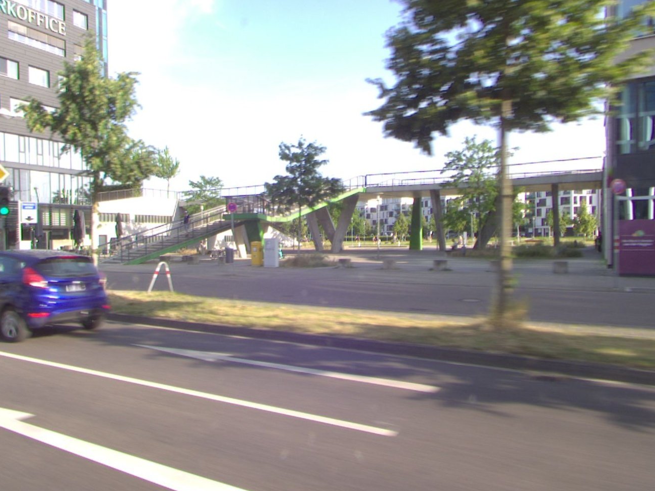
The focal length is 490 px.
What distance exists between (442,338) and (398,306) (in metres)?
5.69

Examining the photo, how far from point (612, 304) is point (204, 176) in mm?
44316

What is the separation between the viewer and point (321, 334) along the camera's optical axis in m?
7.95

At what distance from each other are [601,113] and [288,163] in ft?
74.6

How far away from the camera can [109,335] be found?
27.2 feet

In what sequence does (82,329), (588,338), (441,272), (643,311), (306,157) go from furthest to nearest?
(306,157) > (441,272) > (643,311) > (82,329) > (588,338)

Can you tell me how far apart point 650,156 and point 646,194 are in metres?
1.27

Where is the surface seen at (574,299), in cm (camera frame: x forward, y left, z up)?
(1410, -669, -143)

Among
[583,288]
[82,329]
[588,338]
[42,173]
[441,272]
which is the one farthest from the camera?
[42,173]

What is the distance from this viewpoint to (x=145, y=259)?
31.7 metres

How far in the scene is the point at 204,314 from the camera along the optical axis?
947cm

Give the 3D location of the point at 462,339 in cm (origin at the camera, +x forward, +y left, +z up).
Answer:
(752, -199, -134)

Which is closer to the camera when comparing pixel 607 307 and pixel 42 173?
pixel 607 307

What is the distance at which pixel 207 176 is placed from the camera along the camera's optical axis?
51256mm

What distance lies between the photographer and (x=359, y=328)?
8.40m

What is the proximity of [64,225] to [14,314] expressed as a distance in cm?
4429

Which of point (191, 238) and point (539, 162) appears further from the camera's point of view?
point (539, 162)

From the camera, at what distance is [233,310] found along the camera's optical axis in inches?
402

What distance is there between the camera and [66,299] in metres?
7.39

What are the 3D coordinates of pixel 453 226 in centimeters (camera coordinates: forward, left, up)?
(3728, -915, 134)

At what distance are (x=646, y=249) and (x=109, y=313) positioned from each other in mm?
18155

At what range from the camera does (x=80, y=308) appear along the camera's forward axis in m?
7.53

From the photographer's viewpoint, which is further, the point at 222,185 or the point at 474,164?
the point at 222,185
